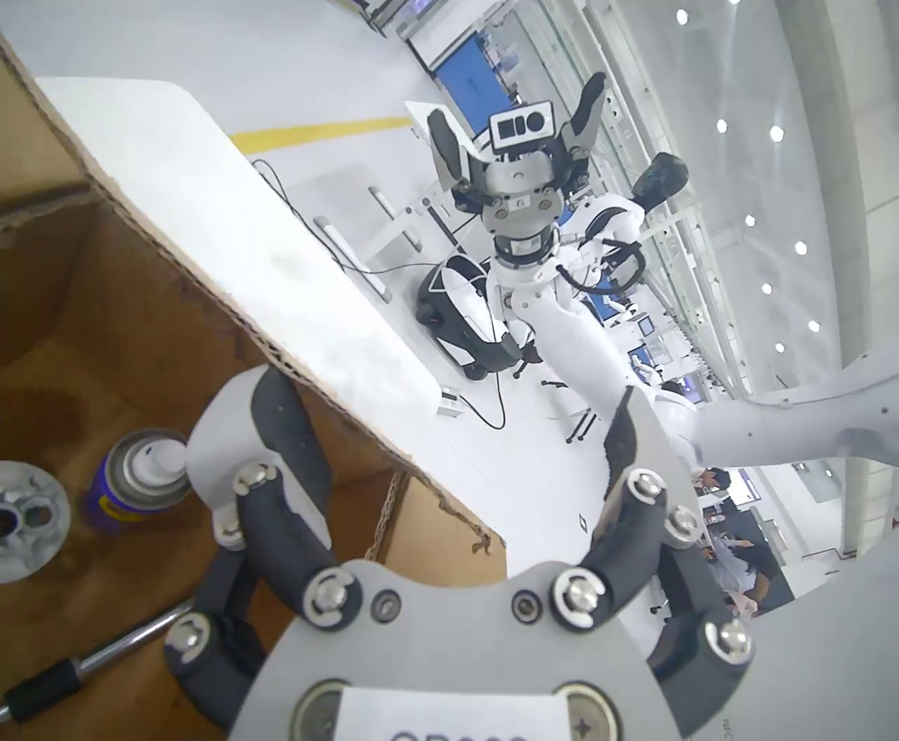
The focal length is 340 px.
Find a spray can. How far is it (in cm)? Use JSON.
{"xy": [142, 477], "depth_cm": 16.4}
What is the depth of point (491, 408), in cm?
211.9
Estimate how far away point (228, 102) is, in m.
1.416
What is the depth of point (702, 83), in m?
4.486
